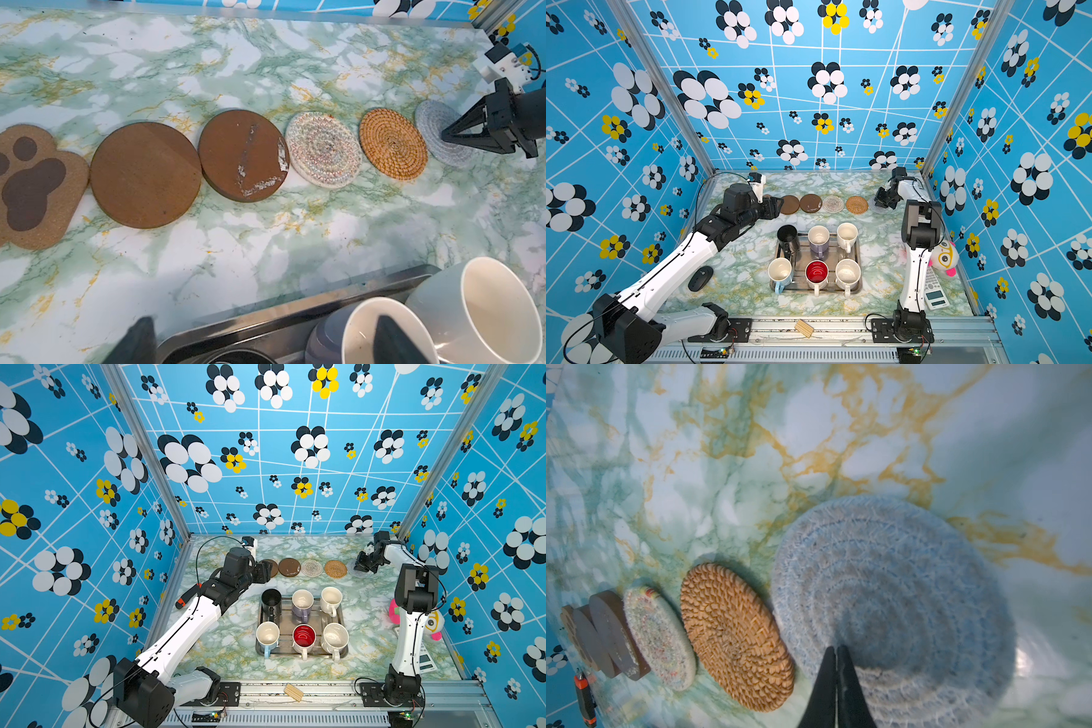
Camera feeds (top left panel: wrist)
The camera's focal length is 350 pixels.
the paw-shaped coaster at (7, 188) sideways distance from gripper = 23.2cm left
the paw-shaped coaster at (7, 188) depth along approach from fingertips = 20.5cm
